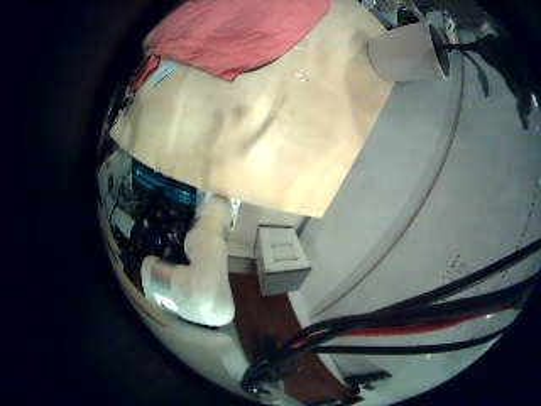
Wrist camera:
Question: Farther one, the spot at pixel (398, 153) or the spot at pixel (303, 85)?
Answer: the spot at pixel (398, 153)

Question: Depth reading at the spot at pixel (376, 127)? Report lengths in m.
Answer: 0.89 m

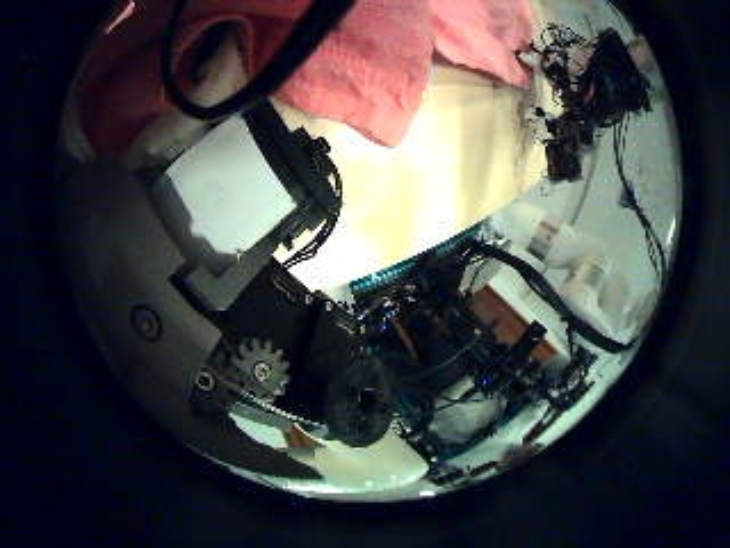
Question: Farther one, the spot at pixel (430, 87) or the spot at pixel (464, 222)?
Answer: the spot at pixel (464, 222)

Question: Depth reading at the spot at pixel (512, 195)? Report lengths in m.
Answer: 0.29 m

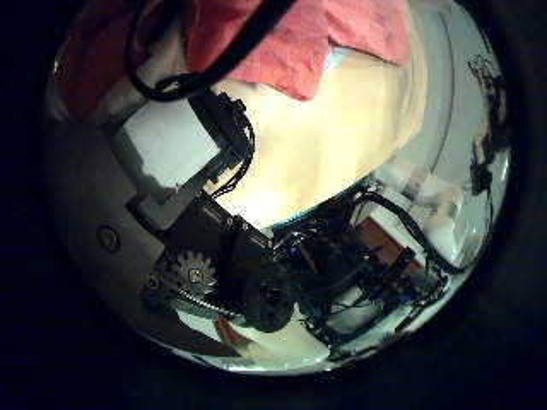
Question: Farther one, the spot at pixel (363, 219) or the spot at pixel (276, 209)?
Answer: the spot at pixel (363, 219)

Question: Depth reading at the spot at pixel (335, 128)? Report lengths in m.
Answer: 0.16 m

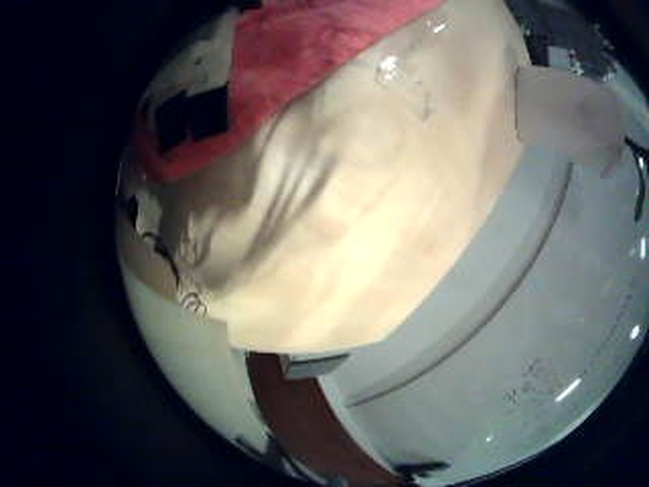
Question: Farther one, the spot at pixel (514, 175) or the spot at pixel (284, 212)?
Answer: the spot at pixel (514, 175)

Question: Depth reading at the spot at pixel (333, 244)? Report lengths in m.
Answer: 0.12 m

